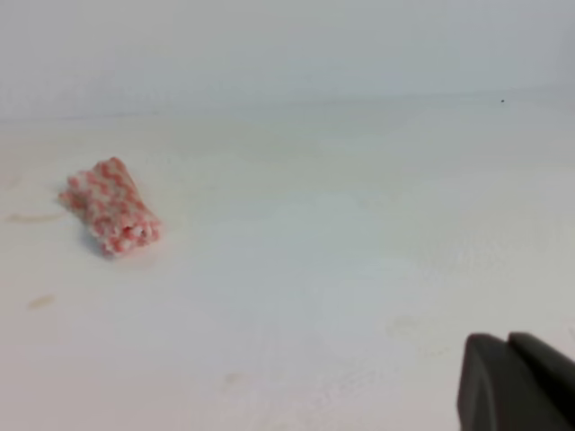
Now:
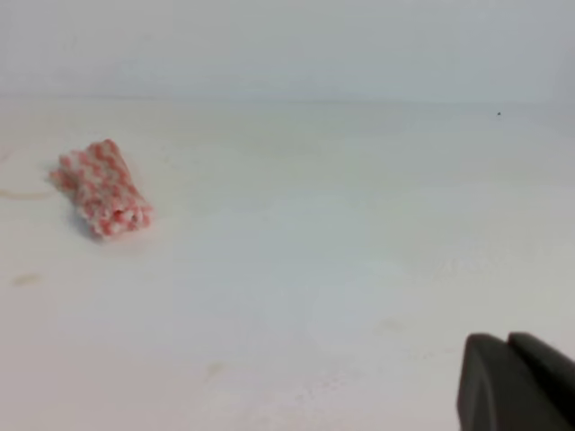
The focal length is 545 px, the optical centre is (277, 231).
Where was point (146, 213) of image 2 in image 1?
[155, 227]
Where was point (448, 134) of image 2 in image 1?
[450, 128]
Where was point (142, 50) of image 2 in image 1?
[141, 67]
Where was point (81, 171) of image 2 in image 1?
[89, 191]
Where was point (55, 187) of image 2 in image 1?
[65, 208]
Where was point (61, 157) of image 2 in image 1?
[69, 178]
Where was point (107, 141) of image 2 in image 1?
[113, 159]
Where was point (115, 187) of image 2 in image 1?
[123, 203]
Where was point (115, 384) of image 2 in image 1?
[134, 398]
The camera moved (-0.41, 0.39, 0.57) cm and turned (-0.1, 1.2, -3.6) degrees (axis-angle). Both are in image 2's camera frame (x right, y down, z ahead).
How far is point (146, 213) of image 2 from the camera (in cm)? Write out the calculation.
Match in image 1: (155, 227)
Lens distortion: small
Corrected for the turn = (155, 227) rotated by (0.1, -1.2, 3.6) degrees = (143, 218)
Shift in y = 218 − 213 = 5 px, too small to triangulate
Depth ≈ 40.9 cm
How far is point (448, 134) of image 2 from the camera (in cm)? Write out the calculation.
Match in image 1: (450, 128)
Lens distortion: small
Corrected for the turn = (450, 128) rotated by (0.1, -1.2, 3.6) degrees = (444, 138)
Shift in x = 444 − 448 = -4 px, too small to triangulate
Depth ≈ 59.6 cm
